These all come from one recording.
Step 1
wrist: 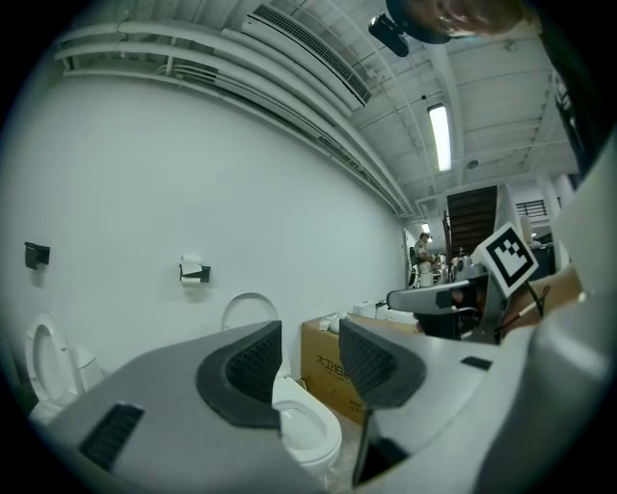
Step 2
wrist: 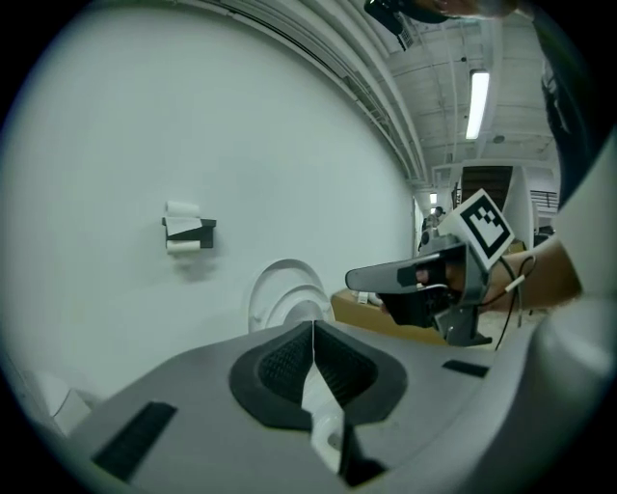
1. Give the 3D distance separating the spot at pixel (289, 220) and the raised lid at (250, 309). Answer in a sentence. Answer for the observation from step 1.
A straight line from the spot at pixel (289, 220) to the raised lid at (250, 309) would be 0.78 metres long.
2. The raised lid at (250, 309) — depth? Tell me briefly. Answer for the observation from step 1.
The raised lid at (250, 309) sits 0.74 metres from the camera.
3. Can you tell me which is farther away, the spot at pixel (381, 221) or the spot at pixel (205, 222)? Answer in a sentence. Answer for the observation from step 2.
Comparing how far the spot at pixel (381, 221) and the spot at pixel (205, 222) are from the camera, the farther is the spot at pixel (381, 221).
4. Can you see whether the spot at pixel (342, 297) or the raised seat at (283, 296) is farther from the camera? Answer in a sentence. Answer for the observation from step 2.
Checking the spot at pixel (342, 297) against the raised seat at (283, 296), the farther from the camera turns out to be the spot at pixel (342, 297).
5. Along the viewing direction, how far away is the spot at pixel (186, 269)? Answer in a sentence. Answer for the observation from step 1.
The camera depth at the spot at pixel (186, 269) is 0.61 metres.
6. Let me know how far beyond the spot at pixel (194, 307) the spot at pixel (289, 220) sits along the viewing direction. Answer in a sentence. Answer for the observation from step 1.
From the viewpoint, the spot at pixel (289, 220) is farther than the spot at pixel (194, 307) by approximately 0.56 metres.
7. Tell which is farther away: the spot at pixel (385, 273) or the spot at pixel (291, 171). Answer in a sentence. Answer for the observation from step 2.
Looking at the spot at pixel (385, 273) and the spot at pixel (291, 171), the one further back is the spot at pixel (291, 171).
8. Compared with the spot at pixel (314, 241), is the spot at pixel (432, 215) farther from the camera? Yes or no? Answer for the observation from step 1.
yes
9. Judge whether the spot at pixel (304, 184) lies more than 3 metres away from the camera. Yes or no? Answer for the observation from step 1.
no
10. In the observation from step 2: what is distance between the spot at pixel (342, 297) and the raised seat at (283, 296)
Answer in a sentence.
Taking depth into account, the spot at pixel (342, 297) and the raised seat at (283, 296) are 0.65 metres apart.
